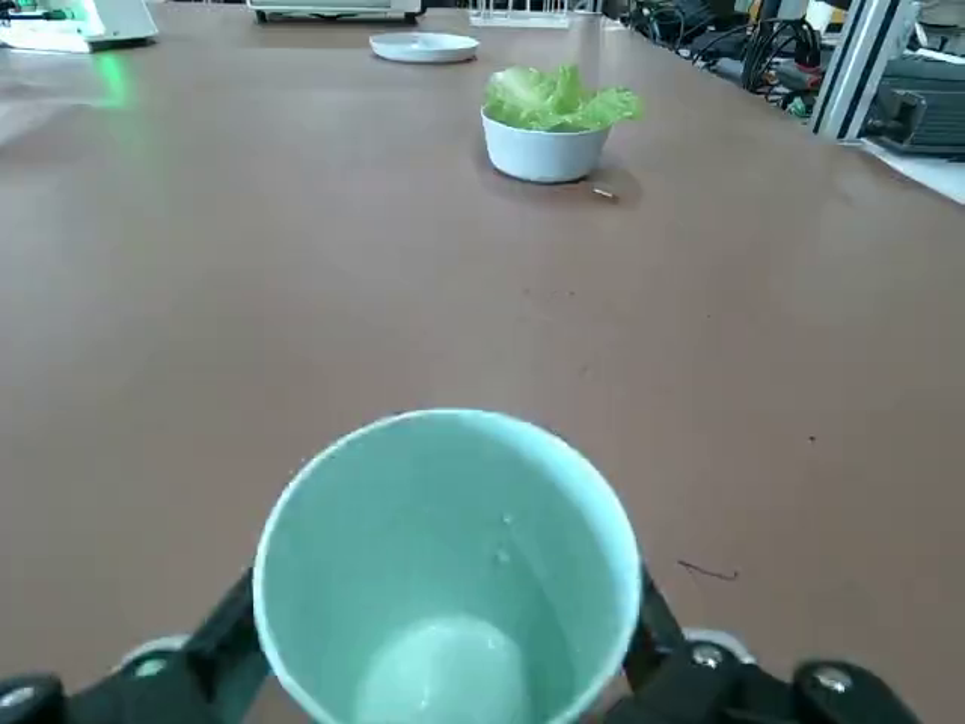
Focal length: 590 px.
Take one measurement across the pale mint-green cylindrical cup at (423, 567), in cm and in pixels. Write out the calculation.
Actual span ≈ 7.7 cm
Edges: (255, 567), (640, 567)
Span in the image = 640 − 255 = 385 px
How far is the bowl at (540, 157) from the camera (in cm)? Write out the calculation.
Actual span ≈ 9.8 cm
Edges: (486, 143), (597, 158)
Span in the image = √((597 − 486)² + (158 − 143)²) = 112 px
Distance from the camera = focal length × actual span ÷ span in the image = 590 × 9.8 ÷ 112 = 51.6 cm
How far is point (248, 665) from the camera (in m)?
0.123
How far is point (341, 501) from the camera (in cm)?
13.8
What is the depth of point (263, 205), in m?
0.452
